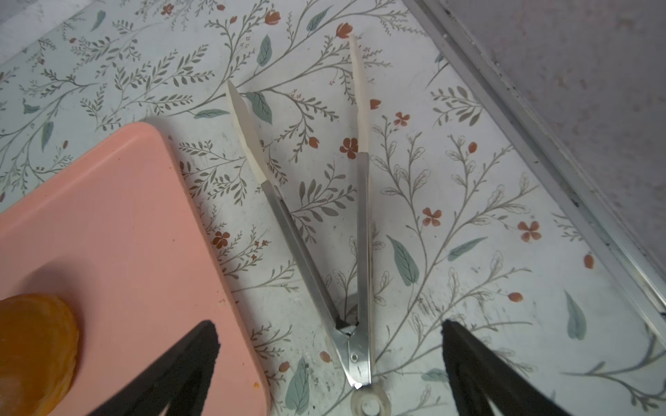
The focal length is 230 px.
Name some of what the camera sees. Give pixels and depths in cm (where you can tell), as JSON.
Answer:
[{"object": "tray", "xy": [126, 223], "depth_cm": 20.6}, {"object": "round brown bun", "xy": [35, 342]}]

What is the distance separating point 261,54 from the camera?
0.221 meters

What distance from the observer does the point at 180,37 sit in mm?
242

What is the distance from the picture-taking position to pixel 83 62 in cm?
26.0

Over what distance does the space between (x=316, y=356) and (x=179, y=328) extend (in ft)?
0.359

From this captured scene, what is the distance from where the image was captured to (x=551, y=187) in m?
0.160

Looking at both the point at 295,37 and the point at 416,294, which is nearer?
the point at 416,294

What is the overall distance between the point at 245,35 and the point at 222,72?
0.042 meters

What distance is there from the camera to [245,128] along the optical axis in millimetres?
191

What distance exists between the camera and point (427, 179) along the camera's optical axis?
17.4 centimetres

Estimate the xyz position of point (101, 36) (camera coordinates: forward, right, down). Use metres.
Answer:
(0.263, -0.261, -0.176)

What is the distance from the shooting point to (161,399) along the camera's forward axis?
6.5 centimetres

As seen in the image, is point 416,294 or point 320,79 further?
point 320,79

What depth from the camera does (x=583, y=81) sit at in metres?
0.172

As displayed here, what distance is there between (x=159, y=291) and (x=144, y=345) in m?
0.038

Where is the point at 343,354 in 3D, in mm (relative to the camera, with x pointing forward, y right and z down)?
(151, 8, 93)

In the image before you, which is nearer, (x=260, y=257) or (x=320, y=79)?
(x=260, y=257)

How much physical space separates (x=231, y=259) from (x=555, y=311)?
0.746ft
